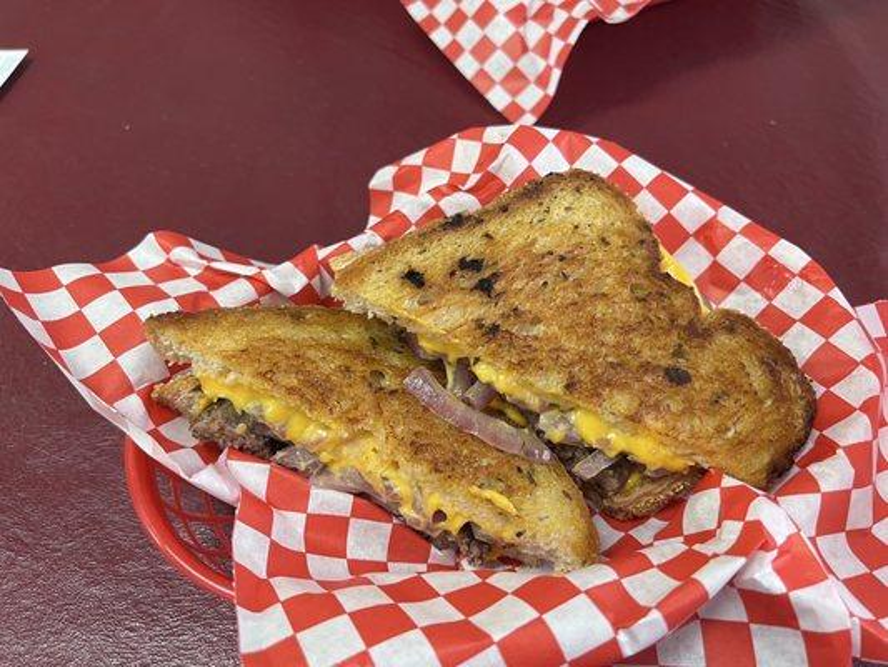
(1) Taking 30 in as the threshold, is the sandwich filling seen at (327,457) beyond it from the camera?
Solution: No
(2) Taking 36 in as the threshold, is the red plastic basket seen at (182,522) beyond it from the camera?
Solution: No
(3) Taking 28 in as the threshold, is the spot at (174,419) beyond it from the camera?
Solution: No
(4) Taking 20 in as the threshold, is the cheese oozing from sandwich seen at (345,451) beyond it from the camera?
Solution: No
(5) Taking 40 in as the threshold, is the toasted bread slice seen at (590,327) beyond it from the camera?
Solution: No
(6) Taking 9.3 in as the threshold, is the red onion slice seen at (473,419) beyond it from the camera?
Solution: Yes
